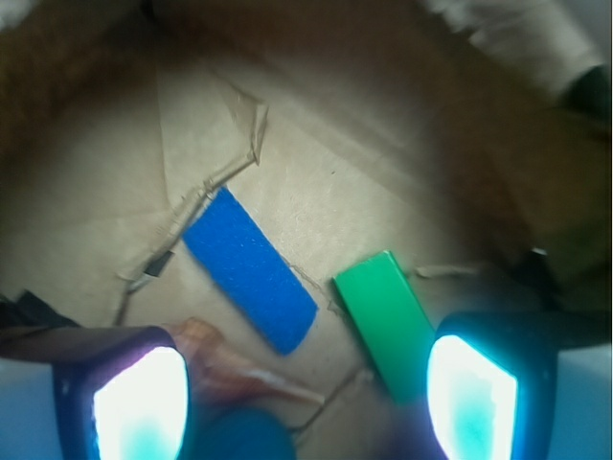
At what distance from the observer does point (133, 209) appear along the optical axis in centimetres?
15.2

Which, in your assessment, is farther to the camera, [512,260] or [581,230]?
[512,260]

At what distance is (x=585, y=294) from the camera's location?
0.312 feet

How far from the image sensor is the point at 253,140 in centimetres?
16.5

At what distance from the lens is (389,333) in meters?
0.139

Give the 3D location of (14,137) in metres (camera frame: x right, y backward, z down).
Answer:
(-0.138, -0.145, -0.049)

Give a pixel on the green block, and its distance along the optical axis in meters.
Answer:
(386,317), 0.141 meters

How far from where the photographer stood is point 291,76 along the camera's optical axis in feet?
0.552

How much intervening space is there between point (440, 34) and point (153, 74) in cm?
14.1

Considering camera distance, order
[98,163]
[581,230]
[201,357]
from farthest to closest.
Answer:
[98,163] → [201,357] → [581,230]

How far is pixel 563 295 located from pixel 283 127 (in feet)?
0.471

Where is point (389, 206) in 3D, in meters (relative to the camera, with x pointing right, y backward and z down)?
(0.052, -0.167, -0.015)

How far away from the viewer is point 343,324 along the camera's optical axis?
0.154m

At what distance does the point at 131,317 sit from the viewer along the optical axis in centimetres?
14.3

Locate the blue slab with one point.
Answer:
(251, 269)

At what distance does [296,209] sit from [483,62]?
0.100 m

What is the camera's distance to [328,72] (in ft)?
0.536

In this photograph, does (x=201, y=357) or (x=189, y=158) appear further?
(x=189, y=158)

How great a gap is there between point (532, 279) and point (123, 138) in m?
0.222
